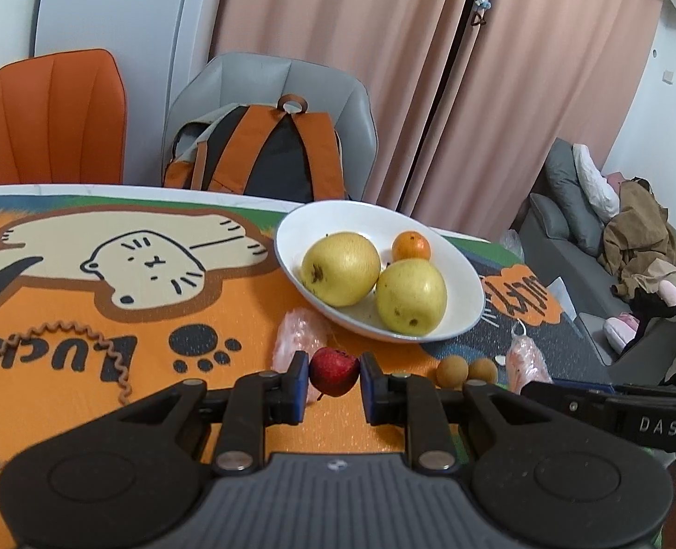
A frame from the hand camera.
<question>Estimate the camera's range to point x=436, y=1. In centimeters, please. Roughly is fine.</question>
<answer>About 106 centimeters.</answer>
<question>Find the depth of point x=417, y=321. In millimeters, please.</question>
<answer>About 255 millimeters.</answer>
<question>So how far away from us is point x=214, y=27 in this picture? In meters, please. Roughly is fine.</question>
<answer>About 1.03 meters.</answer>
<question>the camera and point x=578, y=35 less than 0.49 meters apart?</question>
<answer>No.</answer>
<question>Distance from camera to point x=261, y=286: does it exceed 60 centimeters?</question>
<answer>No.</answer>
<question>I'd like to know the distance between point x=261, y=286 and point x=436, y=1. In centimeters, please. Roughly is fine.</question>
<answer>About 146 centimeters.</answer>
